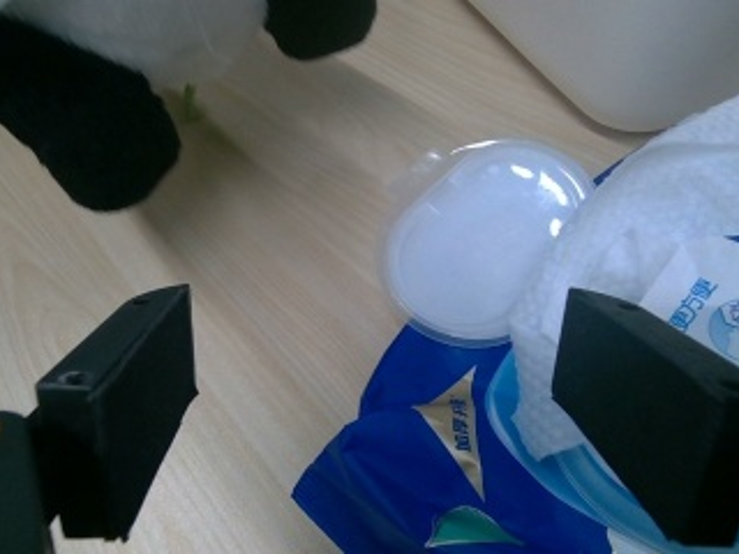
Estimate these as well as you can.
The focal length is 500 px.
- depth of the pack at pixel x=414, y=460
(Unit: centimetres) Tell me briefly.
- From where the picture was taken, the pack at pixel x=414, y=460 is about 13.5 cm away.
- Please report the distance between the lens and point x=511, y=442. (Unit: centimetres) Tell me briefly.
- The z-distance from the camera to point x=511, y=442 is 14.6 cm.
- Depth reading at point x=613, y=201, in centimetres? Tell me briefly.
- The camera is separated from point x=613, y=201 by 16.0 cm.
- Does point x=476, y=213 fall at a range of less than 9 cm from the camera?
- no
- What's the distance to point x=107, y=227 from the camera position, in centimetres? Tell me briefly.
- Point x=107, y=227 sits 24.6 cm from the camera.
- What's the camera depth reading for point x=333, y=472, in centimetres? Tell me briefly.
- The distance between the lens and point x=333, y=472 is 14.0 cm.
- Please determine whether point x=121, y=204 is closer to the camera than point x=640, y=79.
- yes
